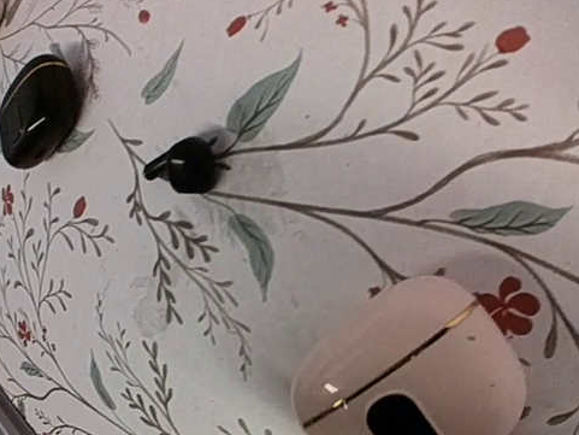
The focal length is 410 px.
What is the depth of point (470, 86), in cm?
8.6
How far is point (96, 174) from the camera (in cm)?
15.3
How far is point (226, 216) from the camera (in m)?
0.12
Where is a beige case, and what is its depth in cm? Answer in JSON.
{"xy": [465, 382], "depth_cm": 7.4}
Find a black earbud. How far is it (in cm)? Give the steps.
Location: (189, 166)
Endpoints: (179, 141), (179, 192)
Span in the image = 192 - 141 = 51 px
Actual span ≈ 1.5 cm
Depth = focal length * actual span / span in the image = 410 * 1.5 / 51 = 12.1 cm
